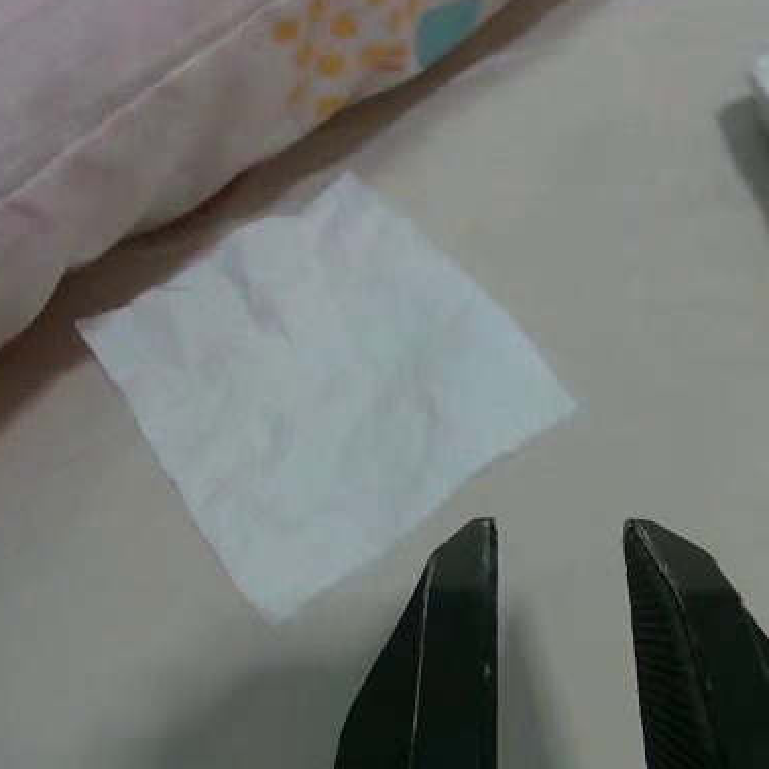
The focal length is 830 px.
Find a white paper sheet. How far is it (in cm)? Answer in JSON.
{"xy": [322, 375], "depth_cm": 22.6}
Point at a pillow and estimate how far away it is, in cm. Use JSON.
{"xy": [41, 108], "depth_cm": 17.4}
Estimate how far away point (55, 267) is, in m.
0.192
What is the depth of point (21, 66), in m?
0.171
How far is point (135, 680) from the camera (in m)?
0.194
